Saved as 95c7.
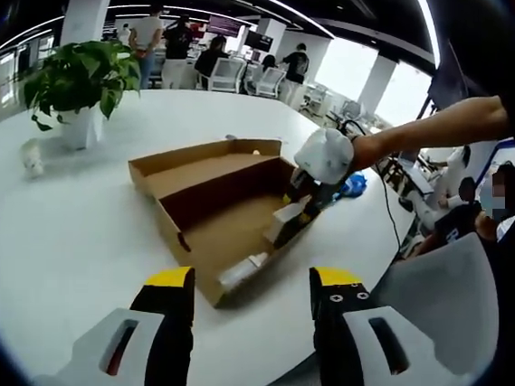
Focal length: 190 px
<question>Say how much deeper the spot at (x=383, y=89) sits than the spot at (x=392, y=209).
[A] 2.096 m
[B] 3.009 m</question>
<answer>[B] 3.009 m</answer>
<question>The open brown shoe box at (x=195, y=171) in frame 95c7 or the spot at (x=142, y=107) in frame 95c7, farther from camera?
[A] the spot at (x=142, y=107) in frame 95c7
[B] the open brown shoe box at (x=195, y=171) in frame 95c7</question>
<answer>[A] the spot at (x=142, y=107) in frame 95c7</answer>
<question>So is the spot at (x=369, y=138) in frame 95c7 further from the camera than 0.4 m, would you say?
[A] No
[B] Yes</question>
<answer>[A] No</answer>
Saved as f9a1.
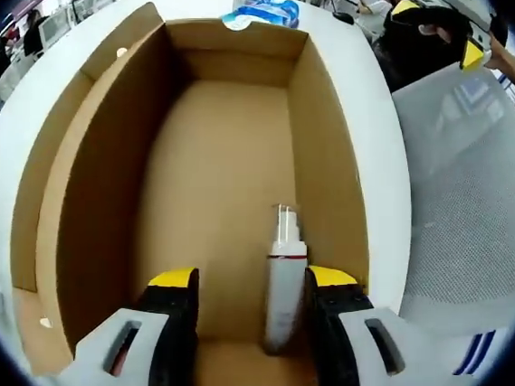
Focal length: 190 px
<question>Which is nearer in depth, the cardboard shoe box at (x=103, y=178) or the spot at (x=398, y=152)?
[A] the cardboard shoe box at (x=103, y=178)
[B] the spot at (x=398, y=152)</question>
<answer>[A] the cardboard shoe box at (x=103, y=178)</answer>
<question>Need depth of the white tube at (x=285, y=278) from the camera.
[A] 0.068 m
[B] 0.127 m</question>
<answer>[B] 0.127 m</answer>
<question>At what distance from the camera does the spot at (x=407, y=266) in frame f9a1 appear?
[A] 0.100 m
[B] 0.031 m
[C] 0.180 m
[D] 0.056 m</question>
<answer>[C] 0.180 m</answer>
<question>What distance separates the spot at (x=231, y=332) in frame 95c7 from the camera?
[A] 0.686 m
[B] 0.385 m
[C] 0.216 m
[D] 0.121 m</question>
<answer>[C] 0.216 m</answer>
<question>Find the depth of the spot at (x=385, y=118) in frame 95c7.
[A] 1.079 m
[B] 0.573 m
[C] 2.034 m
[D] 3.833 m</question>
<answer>[D] 3.833 m</answer>
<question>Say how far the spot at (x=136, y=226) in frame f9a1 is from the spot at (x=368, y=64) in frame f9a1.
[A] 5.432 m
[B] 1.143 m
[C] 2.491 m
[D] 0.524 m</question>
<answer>[D] 0.524 m</answer>
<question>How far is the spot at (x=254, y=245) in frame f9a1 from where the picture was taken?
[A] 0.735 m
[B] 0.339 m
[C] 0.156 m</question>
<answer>[C] 0.156 m</answer>
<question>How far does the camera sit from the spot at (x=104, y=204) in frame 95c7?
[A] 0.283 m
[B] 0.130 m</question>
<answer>[A] 0.283 m</answer>
